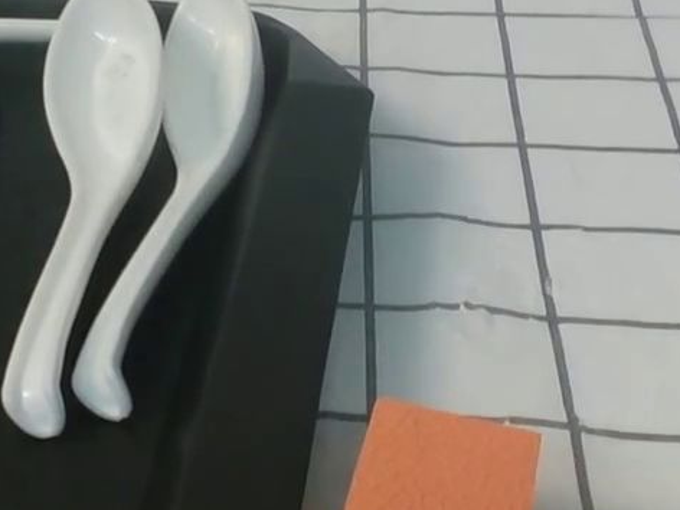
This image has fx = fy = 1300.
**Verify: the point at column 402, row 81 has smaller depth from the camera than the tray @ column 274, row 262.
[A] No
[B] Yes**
A

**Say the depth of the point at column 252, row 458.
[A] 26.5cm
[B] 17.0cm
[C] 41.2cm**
A

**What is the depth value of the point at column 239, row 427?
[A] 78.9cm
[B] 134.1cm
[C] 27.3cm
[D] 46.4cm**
C

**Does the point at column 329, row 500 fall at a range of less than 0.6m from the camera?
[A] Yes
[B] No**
A

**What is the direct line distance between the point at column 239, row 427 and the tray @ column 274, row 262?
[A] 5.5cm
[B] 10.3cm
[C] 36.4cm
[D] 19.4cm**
A

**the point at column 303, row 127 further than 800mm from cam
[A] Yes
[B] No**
B

